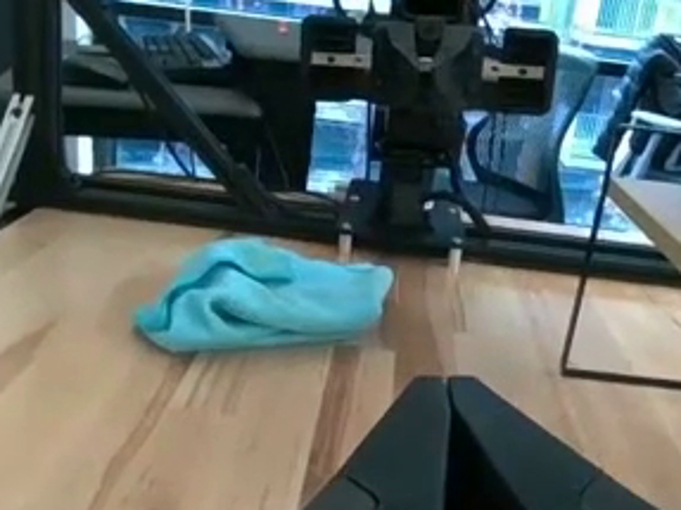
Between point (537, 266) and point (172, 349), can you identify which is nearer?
point (172, 349)

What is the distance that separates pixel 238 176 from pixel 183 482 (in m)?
0.43

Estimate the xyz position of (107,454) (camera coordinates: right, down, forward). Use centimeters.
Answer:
(-12.1, 10.4, 40.4)

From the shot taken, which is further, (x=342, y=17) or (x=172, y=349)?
(x=342, y=17)

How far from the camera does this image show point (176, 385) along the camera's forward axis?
0.48 metres

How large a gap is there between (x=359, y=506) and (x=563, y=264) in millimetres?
733

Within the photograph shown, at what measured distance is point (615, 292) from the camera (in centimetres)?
72.2

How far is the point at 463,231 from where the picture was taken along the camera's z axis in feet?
2.58

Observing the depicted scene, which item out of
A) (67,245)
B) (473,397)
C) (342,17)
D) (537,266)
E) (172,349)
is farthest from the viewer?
(537,266)

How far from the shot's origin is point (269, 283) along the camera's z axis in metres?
0.57

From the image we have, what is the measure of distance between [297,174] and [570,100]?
227.9 centimetres

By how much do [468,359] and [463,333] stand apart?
0.05m

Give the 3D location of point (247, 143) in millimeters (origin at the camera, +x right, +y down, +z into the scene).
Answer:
(-133, -161, 1134)

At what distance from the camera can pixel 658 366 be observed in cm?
57.3

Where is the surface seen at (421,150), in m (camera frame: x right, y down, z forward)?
(0.079, -0.100, 0.745)

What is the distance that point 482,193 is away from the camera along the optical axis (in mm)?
2961

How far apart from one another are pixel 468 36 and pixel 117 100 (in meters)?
0.59

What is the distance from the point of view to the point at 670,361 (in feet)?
1.90

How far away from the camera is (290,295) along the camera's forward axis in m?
0.56

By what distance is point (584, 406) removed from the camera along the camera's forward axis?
1.643 ft

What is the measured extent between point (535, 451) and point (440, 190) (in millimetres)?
709

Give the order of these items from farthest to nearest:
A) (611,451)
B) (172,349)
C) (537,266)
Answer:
1. (537,266)
2. (172,349)
3. (611,451)

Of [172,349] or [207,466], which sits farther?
[172,349]
